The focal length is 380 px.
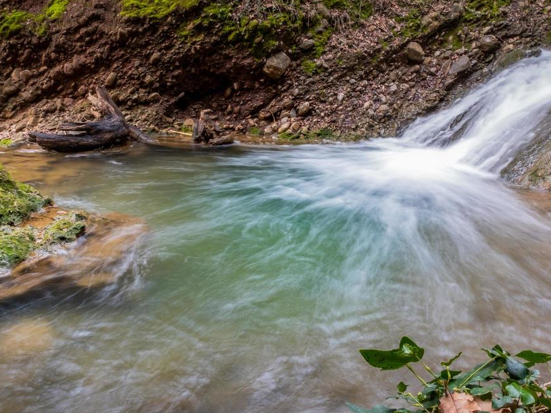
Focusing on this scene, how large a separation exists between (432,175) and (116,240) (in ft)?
15.8

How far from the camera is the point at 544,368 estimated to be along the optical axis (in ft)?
7.20

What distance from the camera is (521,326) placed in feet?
8.51

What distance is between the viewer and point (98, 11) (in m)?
8.41

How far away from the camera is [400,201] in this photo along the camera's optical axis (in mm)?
5167

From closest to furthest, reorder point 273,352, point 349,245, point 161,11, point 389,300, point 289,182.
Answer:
point 273,352 → point 389,300 → point 349,245 → point 289,182 → point 161,11

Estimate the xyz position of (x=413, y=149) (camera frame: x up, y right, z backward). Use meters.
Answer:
(1.14, 2.79, -7.28)

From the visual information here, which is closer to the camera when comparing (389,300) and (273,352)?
(273,352)

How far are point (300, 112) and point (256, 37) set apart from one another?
6.19 feet

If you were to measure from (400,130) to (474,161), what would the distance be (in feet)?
6.48

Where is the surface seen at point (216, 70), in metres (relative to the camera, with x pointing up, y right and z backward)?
(3.05, -1.26, -8.44)

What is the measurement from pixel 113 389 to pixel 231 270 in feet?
4.86

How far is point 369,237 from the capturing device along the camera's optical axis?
13.9ft

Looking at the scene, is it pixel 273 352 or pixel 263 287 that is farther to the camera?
pixel 263 287

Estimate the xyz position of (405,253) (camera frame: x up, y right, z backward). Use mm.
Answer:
(-487, 1366, -3823)

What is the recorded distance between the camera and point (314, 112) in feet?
27.6

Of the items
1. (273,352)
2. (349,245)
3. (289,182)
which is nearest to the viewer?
(273,352)

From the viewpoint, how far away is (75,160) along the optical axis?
692 cm

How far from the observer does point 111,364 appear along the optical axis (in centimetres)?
246

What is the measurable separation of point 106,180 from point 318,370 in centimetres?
474

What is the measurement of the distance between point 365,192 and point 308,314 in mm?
3052

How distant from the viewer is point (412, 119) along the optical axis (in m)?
7.87

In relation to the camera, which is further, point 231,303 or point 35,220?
point 35,220
